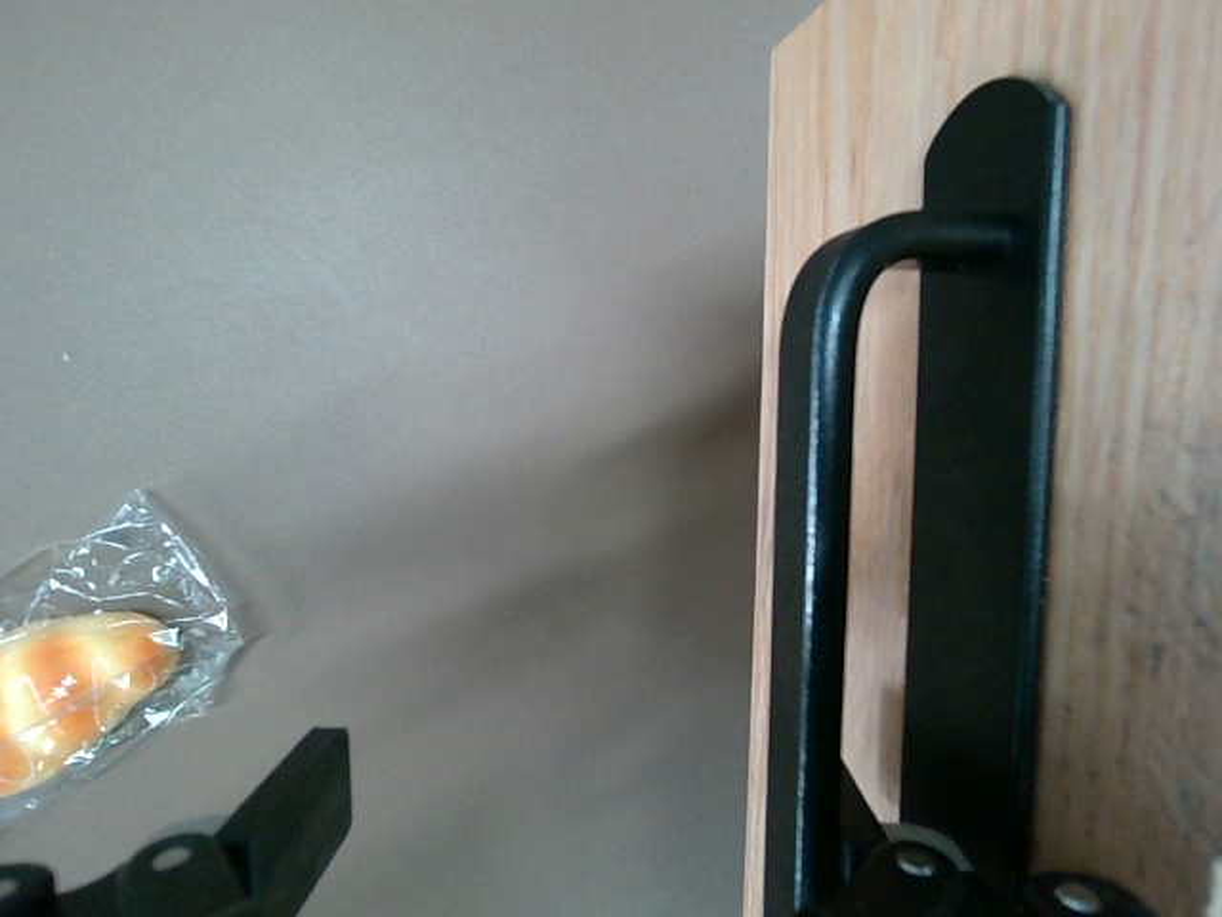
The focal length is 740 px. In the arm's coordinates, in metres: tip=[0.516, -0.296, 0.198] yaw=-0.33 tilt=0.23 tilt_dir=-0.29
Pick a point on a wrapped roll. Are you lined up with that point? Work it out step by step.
Wrapped roll: pixel (77, 677)
Going straight down, the gripper lands at: (495, 524)
Offset right in the image: about -0.161 m
Offset up in the image: about -0.042 m
Image right, in the arm's axes = (cos(yaw), sin(yaw)) = (cos(-0.33), sin(-0.33)) = (0.946, -0.324)
Image up, in the arm's axes = (-sin(yaw), cos(yaw)) = (0.324, 0.946)
Move = offset right * image right + offset up * image up = -0.161 * (0.946, -0.324) + (-0.042) * (0.324, 0.946) = (-0.166, 0.012) m
Target = tip + move = (0.516, -0.296) + (-0.166, 0.012) = (0.350, -0.284) m
Length of the move = sqrt((-0.166)^2 + 0.012^2) = 0.166 m
Lined up (within 0.02 m)? 0.166 >= 0.02, so no
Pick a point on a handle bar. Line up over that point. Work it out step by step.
Handle bar: pixel (821, 575)
Going straight down, the gripper lands at: (495, 524)
Offset right in the image: about 0.025 m
Offset up in the image: about 0.049 m, ignoring height (the point only appears below the landing spot because of the viewpoint)
Image right, in the arm's axes = (cos(yaw), sin(yaw)) = (cos(-0.33), sin(-0.33)) = (0.946, -0.324)
Image up, in the arm's axes = (-sin(yaw), cos(yaw)) = (0.324, 0.946)
Move = offset right * image right + offset up * image up = 0.025 * (0.946, -0.324) + 0.049 * (0.324, 0.946) = (0.040, 0.038) m
Target = tip + move = (0.516, -0.296) + (0.040, 0.038) = (0.556, -0.258) m
Length of the move = sqrt(0.040^2 + 0.038^2) = 0.055 m
Already lined up (within 0.02 m)? 0.055 >= 0.02, so no
